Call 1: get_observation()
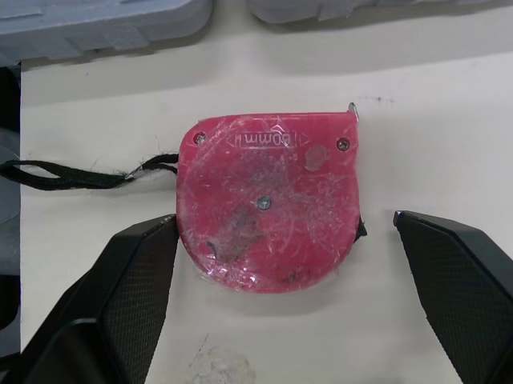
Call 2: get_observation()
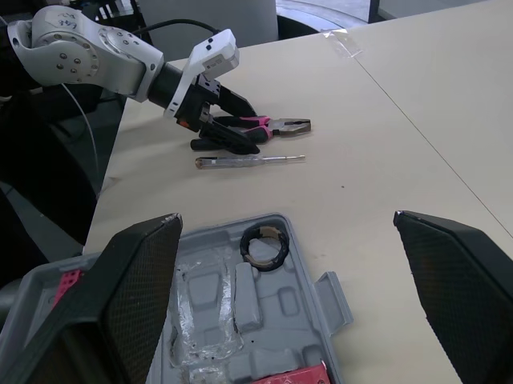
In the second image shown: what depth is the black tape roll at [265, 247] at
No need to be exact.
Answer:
12 inches
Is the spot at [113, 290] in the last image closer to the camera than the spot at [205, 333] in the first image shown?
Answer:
yep
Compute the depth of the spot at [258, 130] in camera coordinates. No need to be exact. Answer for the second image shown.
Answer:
16 inches
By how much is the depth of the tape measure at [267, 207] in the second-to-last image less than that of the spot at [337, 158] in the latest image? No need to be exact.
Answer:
12 inches
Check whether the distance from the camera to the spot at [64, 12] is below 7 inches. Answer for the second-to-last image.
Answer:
yep
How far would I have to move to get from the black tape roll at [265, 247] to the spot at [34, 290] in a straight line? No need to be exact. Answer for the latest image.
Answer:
8 inches
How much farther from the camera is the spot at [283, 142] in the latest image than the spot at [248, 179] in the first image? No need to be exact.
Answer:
13 inches
